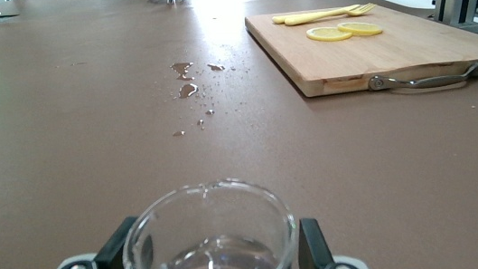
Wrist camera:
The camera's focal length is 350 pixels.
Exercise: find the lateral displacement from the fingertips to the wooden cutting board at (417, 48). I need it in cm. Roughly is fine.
right: 20
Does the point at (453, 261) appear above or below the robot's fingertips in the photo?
below
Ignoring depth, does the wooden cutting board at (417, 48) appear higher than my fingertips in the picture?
yes
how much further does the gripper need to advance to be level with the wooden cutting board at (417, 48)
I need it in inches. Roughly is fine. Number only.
9
